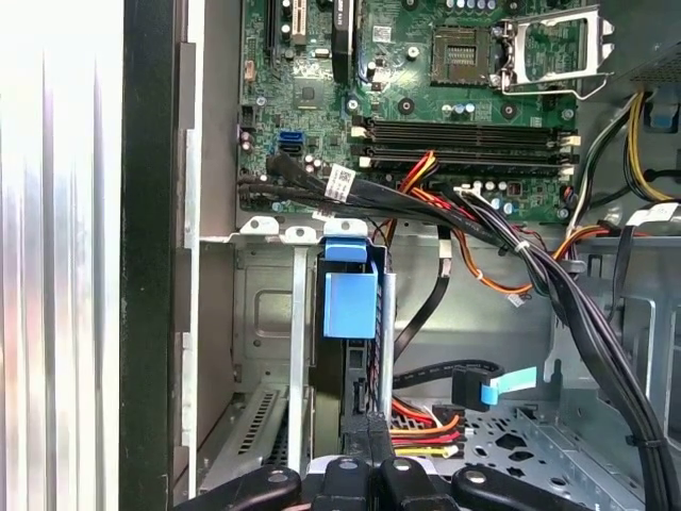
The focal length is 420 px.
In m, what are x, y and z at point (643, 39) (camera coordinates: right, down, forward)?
(0.183, -0.132, 0.251)

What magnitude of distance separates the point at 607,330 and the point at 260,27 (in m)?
0.30

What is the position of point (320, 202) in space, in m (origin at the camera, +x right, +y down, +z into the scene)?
(-0.010, -0.034, 0.249)

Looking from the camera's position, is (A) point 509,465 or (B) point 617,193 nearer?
(A) point 509,465

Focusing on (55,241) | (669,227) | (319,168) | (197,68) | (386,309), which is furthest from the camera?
(55,241)

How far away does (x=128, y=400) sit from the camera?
154 millimetres

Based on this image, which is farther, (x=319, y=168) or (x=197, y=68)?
(x=319, y=168)

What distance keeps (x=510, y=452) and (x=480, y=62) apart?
0.877 feet

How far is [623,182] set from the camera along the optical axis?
0.31 metres

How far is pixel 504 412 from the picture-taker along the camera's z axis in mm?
326

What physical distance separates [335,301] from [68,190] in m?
0.27

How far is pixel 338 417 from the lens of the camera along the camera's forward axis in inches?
6.98

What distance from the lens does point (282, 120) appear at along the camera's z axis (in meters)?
0.30

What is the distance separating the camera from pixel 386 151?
0.974 ft

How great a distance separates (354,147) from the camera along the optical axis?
288 millimetres

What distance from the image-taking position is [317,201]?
0.25 meters

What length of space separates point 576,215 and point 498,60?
0.12 m
